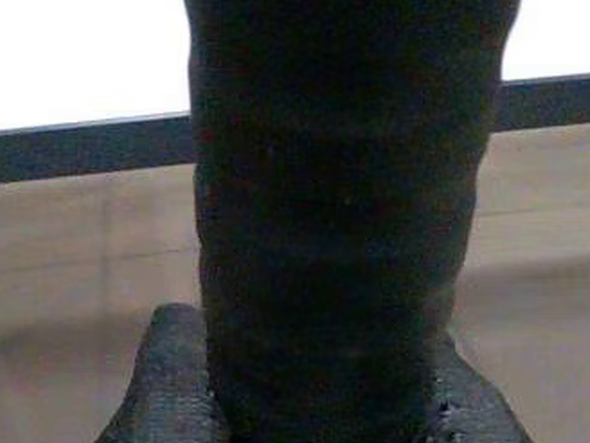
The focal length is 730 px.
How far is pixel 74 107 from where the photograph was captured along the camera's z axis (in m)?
0.189

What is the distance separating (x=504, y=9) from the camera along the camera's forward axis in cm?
6.1

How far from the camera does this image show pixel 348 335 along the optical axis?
2.34 inches

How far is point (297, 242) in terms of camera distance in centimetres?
5.6

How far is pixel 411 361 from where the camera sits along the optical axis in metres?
0.063

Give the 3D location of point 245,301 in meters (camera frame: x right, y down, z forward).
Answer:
(-0.004, 0.007, 0.060)

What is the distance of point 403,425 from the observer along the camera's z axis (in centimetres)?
6.8

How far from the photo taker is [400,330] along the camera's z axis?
6.1 cm

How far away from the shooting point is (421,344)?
0.063m

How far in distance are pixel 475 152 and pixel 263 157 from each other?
1.7 cm

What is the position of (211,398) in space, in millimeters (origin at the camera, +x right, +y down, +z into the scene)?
(-8, 18, 70)

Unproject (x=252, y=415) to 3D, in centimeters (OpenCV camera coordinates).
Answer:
(-0.4, 1.8, 6.7)

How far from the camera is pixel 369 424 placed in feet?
0.215
